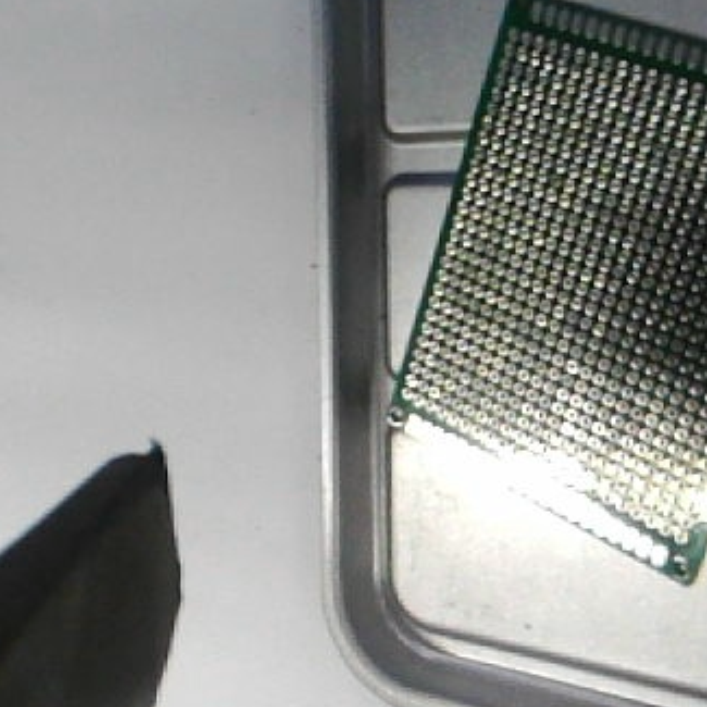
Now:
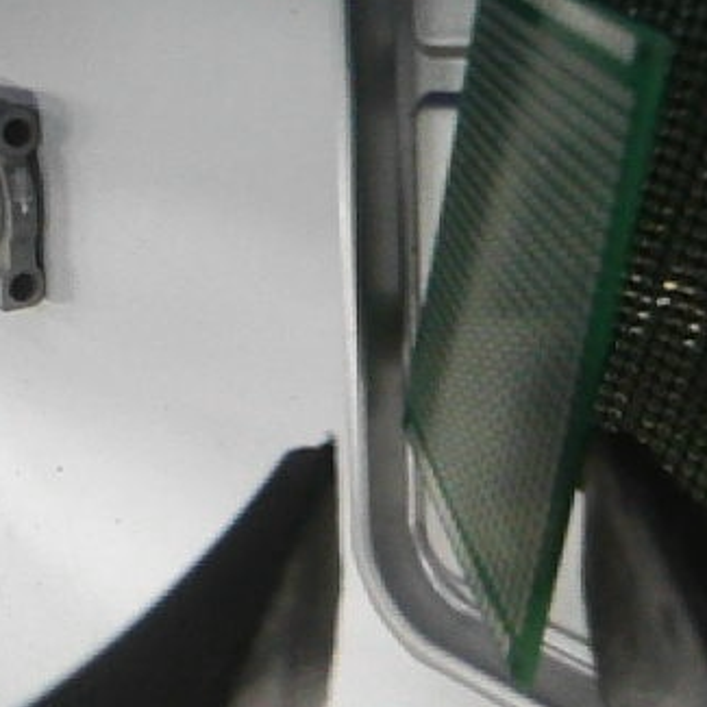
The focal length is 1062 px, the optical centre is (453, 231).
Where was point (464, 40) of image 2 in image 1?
[440, 126]
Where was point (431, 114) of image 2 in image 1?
[401, 192]
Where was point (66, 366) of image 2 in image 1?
out of view
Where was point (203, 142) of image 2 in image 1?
[141, 239]
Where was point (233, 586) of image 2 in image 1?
on the gripper
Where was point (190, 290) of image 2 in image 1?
[116, 387]
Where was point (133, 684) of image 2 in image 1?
on the gripper
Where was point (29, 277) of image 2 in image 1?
out of view
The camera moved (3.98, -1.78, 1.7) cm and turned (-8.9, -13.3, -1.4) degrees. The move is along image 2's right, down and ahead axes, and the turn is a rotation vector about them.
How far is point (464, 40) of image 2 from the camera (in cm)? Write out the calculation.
In image 1: (440, 126)
Lens distortion: small
Without the rotation = (440, 126) rotated by (8.9, 13.3, 1.4) degrees = (699, -47)
Disparity in x = 699 - 464 = 235 px
Pixels from centre = 699 - 453 = 246 px
Depth = (focal length * move right - pixels from centre * move ahead) / disparity = (1062 * 3.98 - 246 * 1.7) / 235 = (4226.76 - 418.2) / 235 = 3808.56 / 235 = 16.2 cm
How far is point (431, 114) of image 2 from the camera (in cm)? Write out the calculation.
In image 1: (401, 192)
Lens distortion: small
Without the rotation = (401, 192) rotated by (8.9, 13.3, 1.4) degrees = (655, 24)
Disparity in x = 655 - 431 = 224 px
Pixels from centre = 655 - 453 = 202 px
Depth = (focal length * move right - pixels from centre * move ahead) / disparity = (1062 * 3.98 - 202 * 1.7) / 224 = (4226.76 - 343.4) / 224 = 3883.36 / 224 = 17.3 cm
